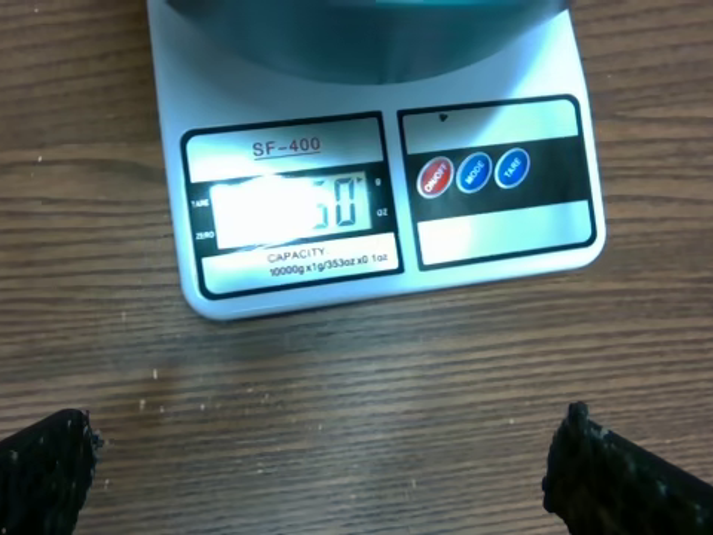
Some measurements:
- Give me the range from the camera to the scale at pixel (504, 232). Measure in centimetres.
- Around 17.3 cm.
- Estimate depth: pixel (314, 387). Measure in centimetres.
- Close to 17.0 cm.
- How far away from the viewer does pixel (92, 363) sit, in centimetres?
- Close to 15.9 cm.
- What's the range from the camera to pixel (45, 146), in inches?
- Depth: 6.6 in.
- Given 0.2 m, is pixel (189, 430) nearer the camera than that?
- yep
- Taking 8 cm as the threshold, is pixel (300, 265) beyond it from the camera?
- yep
